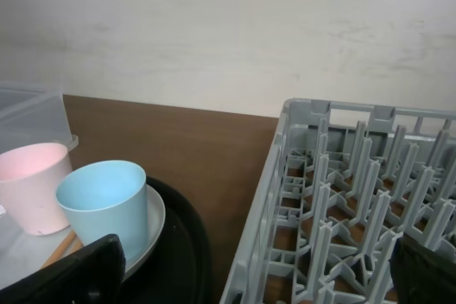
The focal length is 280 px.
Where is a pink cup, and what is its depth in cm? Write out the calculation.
Location: (34, 212)
Endpoints: (26, 146), (26, 232)
Apparent span = 232 − 146 = 86 px
True span ≈ 9.6 cm
Distance = focal length × true span / apparent span = 280 × 9.6 / 86 = 31.3 cm
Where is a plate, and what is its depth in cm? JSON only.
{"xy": [17, 251], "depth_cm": 29.3}
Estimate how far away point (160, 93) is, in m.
0.678
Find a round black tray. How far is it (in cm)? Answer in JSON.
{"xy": [170, 279], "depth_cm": 27.0}
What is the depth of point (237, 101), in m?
0.641
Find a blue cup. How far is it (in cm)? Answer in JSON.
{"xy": [101, 192], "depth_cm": 28.9}
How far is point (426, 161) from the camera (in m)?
0.409
